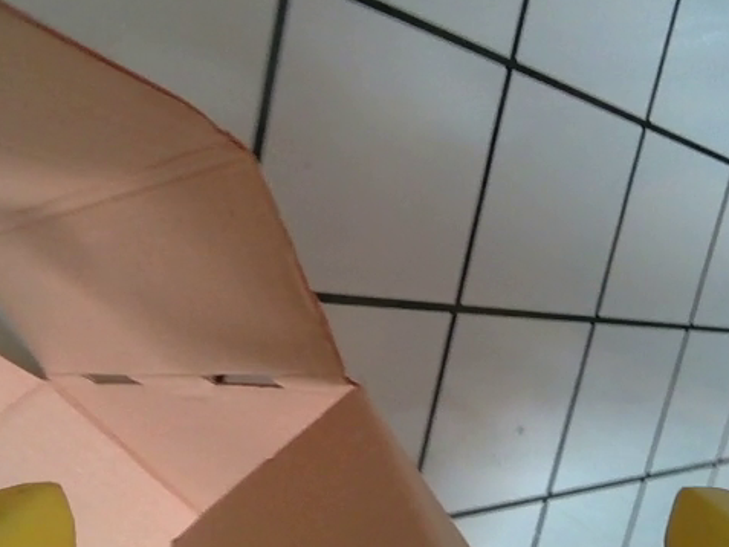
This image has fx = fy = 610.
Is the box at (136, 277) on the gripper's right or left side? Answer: left
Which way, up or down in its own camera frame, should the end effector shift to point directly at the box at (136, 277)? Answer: up
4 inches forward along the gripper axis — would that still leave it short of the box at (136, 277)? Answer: No.
